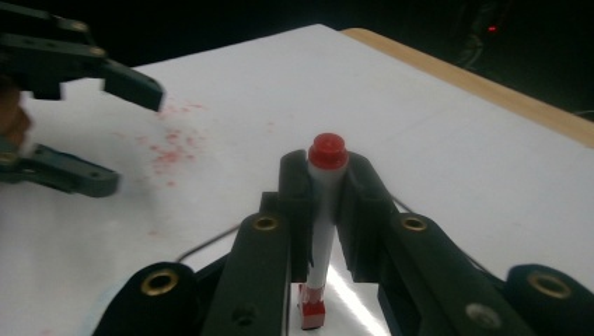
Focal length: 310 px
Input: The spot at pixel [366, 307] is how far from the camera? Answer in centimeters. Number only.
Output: 16.7
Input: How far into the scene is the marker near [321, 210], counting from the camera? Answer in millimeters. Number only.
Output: 93
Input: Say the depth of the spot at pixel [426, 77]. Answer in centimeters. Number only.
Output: 37.9
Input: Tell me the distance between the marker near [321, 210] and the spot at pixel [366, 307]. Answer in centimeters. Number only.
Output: 10.2
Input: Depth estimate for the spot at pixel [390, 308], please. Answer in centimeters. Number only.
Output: 6.9
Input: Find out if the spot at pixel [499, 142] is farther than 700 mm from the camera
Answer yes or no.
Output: No
